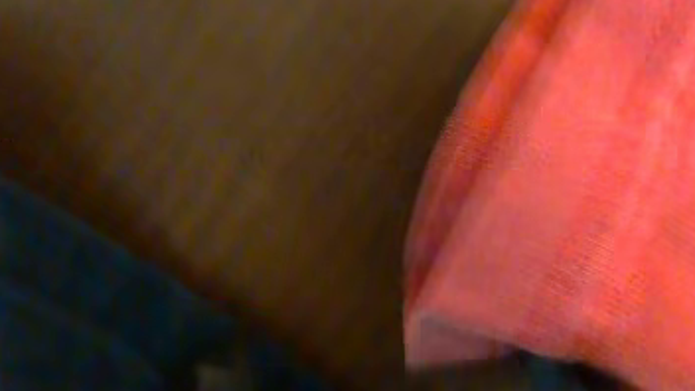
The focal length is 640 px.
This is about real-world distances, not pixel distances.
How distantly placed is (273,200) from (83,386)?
41mm

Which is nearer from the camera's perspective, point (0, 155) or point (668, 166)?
point (668, 166)

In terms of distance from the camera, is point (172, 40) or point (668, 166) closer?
point (668, 166)

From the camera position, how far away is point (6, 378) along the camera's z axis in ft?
0.346

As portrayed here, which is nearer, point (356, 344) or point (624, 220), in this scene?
point (624, 220)

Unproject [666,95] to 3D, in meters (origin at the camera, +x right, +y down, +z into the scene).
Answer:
(0.041, -0.013, 0.080)

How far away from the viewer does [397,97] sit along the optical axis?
0.097 metres

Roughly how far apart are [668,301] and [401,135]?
1.70 inches

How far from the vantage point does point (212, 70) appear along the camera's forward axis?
10.1cm

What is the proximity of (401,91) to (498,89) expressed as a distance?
0.050ft

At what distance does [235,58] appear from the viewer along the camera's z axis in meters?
0.100

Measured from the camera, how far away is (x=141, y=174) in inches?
4.13

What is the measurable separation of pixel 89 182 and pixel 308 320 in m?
0.042

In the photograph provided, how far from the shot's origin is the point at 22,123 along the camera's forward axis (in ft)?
0.350

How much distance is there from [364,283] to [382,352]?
0.037 ft

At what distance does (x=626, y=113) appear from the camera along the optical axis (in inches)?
3.19

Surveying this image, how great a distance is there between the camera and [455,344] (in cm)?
9.4

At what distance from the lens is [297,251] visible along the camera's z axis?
4.04 inches

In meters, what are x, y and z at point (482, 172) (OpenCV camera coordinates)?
(0.018, -0.003, 0.086)

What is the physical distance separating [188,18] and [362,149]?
3.4 cm

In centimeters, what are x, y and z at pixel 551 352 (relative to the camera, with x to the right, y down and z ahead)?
(2.6, 2.0, 8.3)
